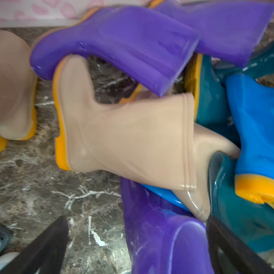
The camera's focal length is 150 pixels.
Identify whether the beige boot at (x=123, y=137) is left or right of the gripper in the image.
Left.
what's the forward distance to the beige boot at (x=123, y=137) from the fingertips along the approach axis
18.7 centimetres.
